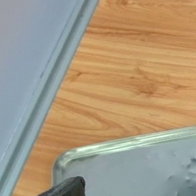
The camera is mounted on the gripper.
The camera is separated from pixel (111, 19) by 0.591 m.
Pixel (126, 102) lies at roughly 0.515 m from the camera.
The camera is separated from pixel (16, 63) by 0.576 m.
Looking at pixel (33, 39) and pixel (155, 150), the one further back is pixel (33, 39).
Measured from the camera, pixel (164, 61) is 0.531 m away.
